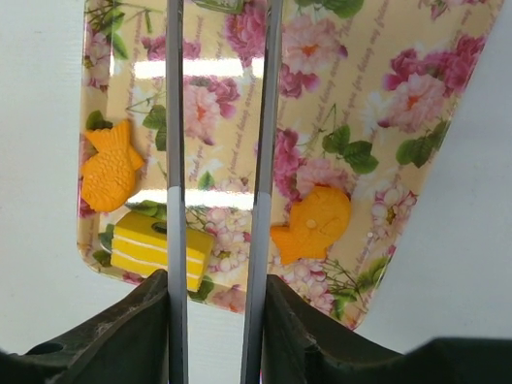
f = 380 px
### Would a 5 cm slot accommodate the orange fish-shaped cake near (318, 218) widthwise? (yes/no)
Yes.

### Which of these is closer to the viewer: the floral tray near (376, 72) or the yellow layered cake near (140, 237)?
floral tray

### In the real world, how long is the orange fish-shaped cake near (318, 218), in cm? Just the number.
6.1

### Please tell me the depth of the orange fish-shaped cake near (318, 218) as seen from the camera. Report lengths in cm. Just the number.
23.3

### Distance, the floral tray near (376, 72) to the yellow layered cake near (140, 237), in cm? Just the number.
17.3

